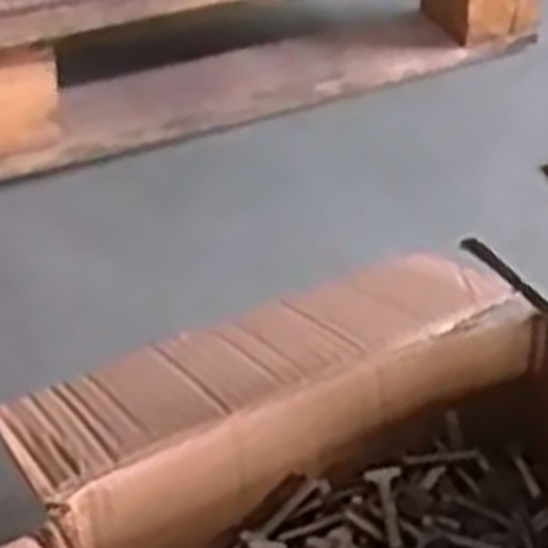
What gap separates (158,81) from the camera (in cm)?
127.8

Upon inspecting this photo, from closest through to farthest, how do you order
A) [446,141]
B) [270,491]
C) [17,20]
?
[270,491] → [17,20] → [446,141]

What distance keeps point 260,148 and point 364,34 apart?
0.694 feet

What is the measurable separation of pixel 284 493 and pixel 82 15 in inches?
18.63

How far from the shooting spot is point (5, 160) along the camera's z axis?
116.2 cm

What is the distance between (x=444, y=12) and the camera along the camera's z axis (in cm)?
132.1

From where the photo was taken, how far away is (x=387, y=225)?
1.114 meters

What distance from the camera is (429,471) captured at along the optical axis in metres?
0.817

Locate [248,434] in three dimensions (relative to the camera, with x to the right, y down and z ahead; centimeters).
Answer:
(-1.4, 9.1, 76.1)

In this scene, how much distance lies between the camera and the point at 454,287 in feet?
2.809

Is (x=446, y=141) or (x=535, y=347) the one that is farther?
(x=446, y=141)

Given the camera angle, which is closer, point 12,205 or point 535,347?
point 535,347

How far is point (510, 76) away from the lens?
130.6cm

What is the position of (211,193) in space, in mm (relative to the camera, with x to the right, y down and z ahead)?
(-52, -68, 1118)

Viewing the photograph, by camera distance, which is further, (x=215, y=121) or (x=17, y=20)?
(x=215, y=121)

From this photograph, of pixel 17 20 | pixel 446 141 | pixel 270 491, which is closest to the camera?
pixel 270 491

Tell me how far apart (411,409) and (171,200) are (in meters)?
0.382

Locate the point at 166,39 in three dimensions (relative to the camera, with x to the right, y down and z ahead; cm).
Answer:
(-10.1, -22.2, 125.1)

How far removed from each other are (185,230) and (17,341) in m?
0.163

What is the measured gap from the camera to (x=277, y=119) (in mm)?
1234

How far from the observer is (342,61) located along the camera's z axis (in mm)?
1297

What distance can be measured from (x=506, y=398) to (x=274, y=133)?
456 mm

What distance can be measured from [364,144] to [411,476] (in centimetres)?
46.9
